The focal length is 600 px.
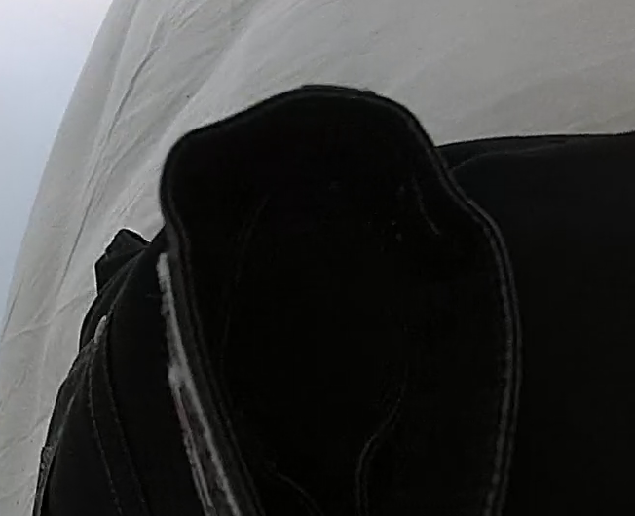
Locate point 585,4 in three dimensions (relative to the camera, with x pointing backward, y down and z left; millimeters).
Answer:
(-192, -101, -95)

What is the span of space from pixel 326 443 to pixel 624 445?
0.226 ft

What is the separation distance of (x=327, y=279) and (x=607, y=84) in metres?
0.116

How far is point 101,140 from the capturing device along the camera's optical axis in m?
0.445

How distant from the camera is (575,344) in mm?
137

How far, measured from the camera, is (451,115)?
20.8cm

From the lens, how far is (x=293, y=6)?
330 millimetres

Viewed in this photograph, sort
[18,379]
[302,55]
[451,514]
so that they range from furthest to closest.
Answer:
[18,379] → [302,55] → [451,514]

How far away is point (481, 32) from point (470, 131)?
5.2cm

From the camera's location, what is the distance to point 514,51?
20.3cm

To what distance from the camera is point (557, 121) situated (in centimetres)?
17.7

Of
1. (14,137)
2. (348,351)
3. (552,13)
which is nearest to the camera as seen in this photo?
(348,351)

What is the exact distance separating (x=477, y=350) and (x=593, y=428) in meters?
0.040

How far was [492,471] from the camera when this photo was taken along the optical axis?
9.3 centimetres

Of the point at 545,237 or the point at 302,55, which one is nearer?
the point at 545,237

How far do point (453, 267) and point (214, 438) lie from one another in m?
0.065

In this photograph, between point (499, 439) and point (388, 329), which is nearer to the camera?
point (499, 439)

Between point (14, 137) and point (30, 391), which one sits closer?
point (30, 391)

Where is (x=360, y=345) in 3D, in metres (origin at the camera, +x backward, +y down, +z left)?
(-0.132, 0.019, -0.010)

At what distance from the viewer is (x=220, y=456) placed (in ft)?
0.297

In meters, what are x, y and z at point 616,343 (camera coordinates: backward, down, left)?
(-0.130, 0.016, -0.072)

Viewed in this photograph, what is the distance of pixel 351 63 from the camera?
265 mm

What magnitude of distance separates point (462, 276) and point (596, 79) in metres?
0.100
